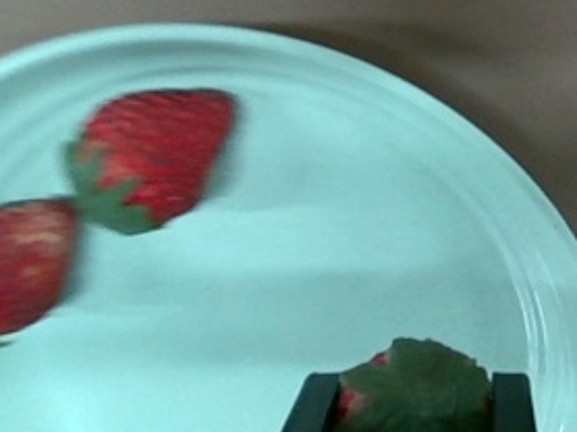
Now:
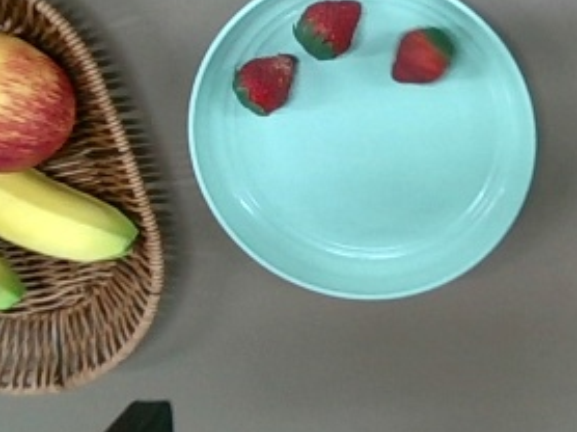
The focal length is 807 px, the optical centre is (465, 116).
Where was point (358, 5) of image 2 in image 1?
[226, 102]
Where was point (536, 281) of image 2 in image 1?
out of view
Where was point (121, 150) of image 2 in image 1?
out of view
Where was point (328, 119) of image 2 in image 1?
[162, 333]
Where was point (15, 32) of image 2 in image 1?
out of view
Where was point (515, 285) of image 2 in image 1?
out of view
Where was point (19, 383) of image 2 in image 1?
out of view
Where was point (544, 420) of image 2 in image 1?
out of view
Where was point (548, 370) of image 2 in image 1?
out of view
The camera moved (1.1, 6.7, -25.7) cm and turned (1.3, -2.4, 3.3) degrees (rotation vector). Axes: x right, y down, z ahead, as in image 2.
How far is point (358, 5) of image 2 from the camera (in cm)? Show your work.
In image 1: (226, 102)
Lens distortion: small
Without the rotation = (226, 102) rotated by (-1.3, 2.4, -3.3) degrees = (262, 133)
Disparity in y = 133 − 5 = 128 px
Pixels from centre = 133 − 116 = 17 px
Depth = (focal length × move down − pixels from centre × move ahead) ÷ disparity = (807 × 6.7 − 17 × (-25.7)) ÷ 128 = (5406.9 − (-436.9)) ÷ 128 = 5843.8 ÷ 128 = 45.7 cm
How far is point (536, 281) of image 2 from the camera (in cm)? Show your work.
In image 1: out of view, so can't triangulate
Depth ≈ 50.8 cm
